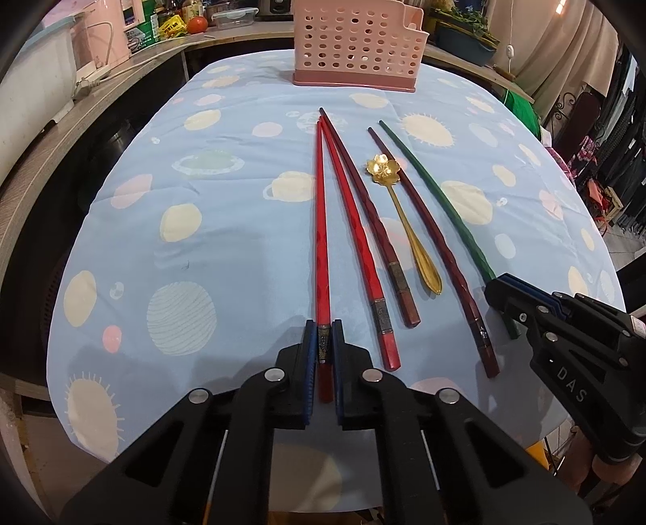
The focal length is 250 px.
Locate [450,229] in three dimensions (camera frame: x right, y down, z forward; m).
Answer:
(0.095, -0.024, 0.169)

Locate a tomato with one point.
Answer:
(197, 25)

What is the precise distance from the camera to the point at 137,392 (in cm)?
10.0

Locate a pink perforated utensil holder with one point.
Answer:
[357, 44]

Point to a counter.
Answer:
[101,93]

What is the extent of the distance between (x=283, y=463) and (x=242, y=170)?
20.3cm

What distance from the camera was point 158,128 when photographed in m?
0.22

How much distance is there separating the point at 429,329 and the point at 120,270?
8.37 inches

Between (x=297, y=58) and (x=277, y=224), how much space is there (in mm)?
263

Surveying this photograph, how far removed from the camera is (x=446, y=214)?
17.6cm

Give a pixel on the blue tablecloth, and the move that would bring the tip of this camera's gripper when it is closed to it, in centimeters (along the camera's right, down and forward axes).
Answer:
[201, 250], offset (-7.9, -4.2, 1.7)

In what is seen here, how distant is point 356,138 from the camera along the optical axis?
0.21 meters

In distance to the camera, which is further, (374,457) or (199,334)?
(199,334)

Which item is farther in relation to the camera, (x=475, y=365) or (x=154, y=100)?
(x=154, y=100)

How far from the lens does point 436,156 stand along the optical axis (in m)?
0.21

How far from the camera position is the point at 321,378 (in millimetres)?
114

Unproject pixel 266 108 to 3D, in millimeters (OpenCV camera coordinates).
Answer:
(-65, -174, 238)

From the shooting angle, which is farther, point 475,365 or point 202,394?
point 475,365

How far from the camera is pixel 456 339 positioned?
0.425ft

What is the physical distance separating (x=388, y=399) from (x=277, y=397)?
33 mm

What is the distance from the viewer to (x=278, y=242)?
15.4 centimetres

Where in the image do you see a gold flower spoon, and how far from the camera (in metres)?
(398, 201), 0.177 metres
